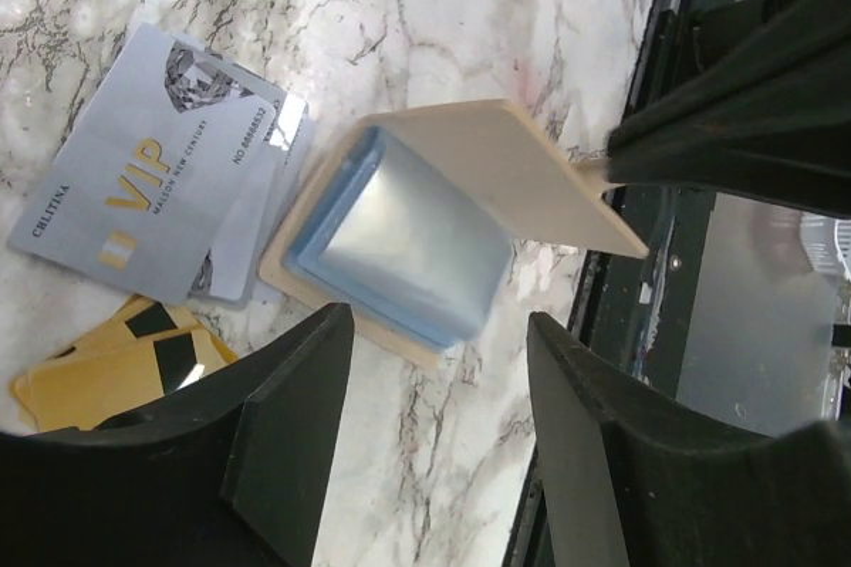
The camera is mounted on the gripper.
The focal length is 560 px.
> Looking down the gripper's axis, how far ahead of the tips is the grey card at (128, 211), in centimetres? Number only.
5.0
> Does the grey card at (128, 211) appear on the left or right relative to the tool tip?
left
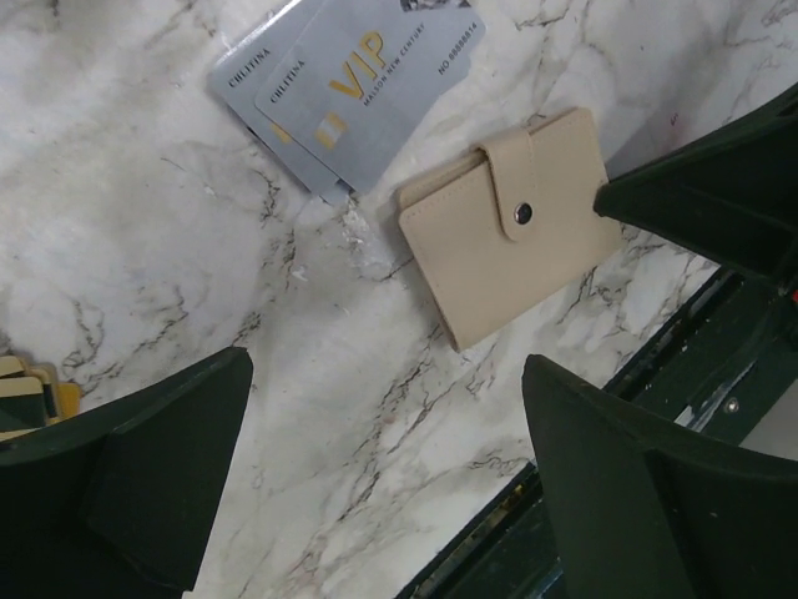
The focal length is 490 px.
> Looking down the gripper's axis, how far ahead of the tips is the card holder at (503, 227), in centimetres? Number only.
8.1
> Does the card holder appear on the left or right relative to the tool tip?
right
